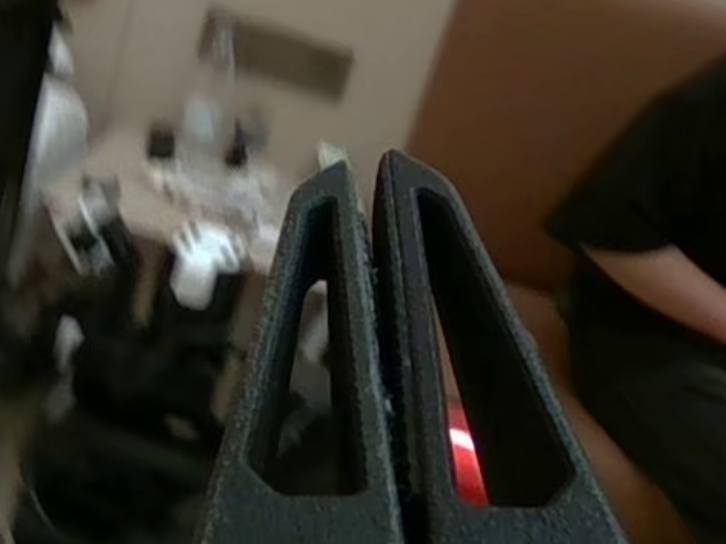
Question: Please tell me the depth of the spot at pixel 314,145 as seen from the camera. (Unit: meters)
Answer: 1.81 m

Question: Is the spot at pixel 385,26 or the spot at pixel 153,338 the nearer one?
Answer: The spot at pixel 153,338

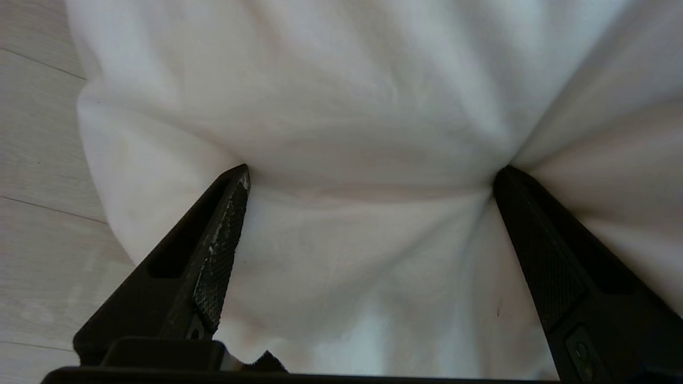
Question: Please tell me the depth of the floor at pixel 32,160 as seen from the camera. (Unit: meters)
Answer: 0.49 m

